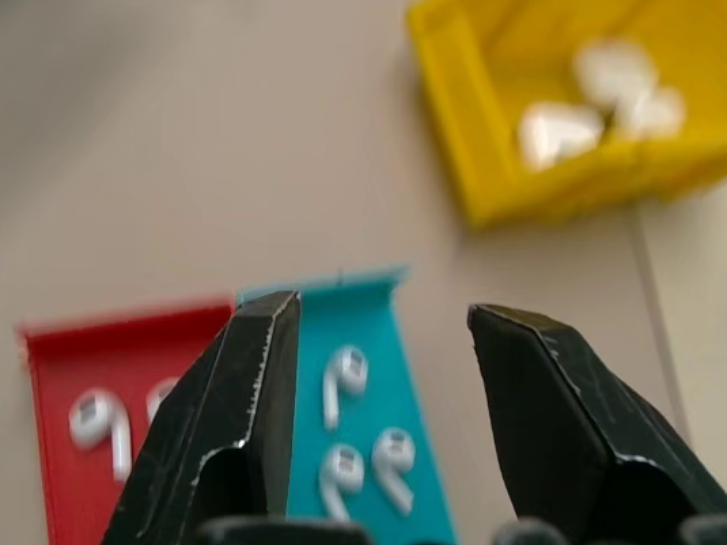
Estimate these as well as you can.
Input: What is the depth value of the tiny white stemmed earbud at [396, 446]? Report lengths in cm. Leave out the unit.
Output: 22.2
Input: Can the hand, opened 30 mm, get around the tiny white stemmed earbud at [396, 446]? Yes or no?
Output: yes
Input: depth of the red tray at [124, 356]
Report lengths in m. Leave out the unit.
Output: 0.204
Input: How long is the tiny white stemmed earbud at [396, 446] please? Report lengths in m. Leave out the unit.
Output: 0.029
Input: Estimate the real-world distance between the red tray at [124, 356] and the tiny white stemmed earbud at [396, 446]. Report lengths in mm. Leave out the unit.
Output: 114
